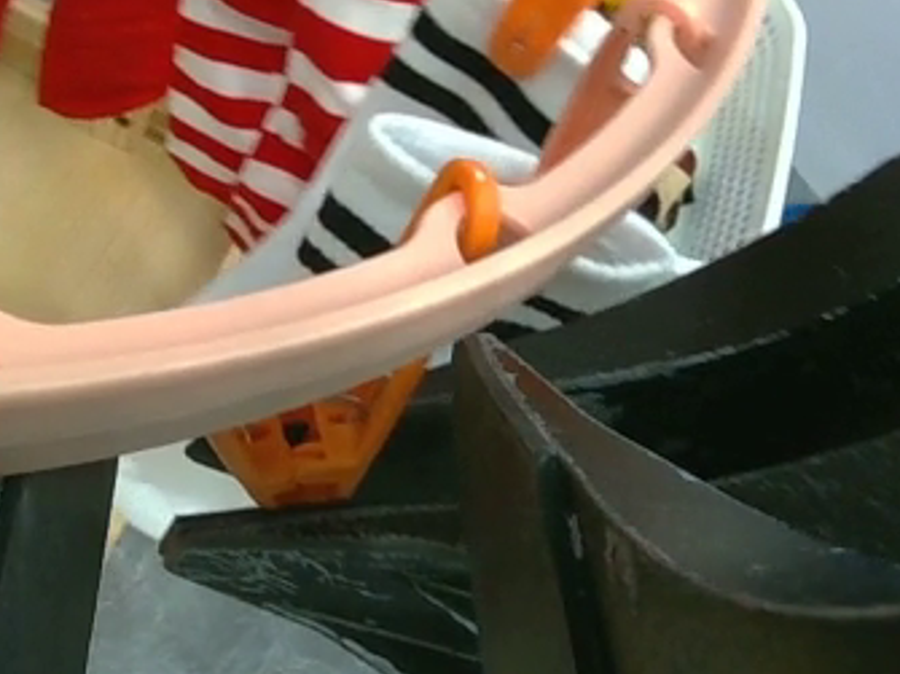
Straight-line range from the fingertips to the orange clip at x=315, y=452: 0.021 m.
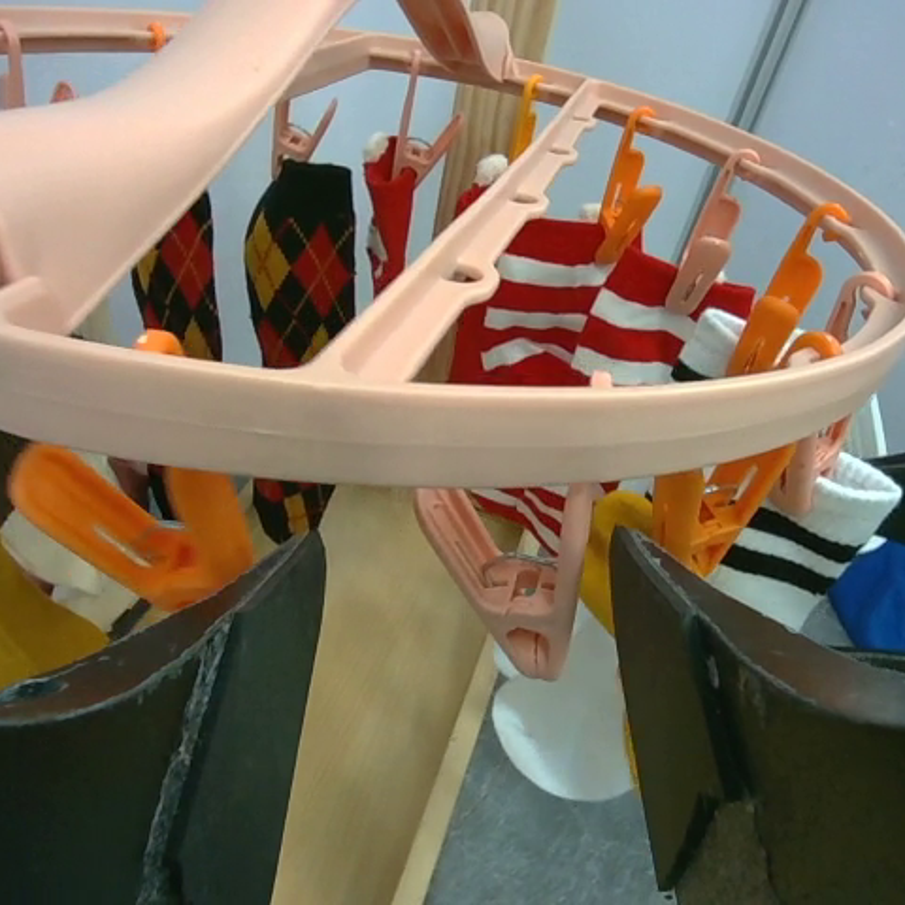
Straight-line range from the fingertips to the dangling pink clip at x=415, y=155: 0.309 m.
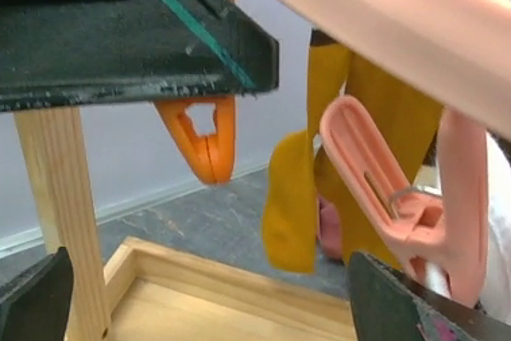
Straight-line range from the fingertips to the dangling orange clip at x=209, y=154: 0.044 m.
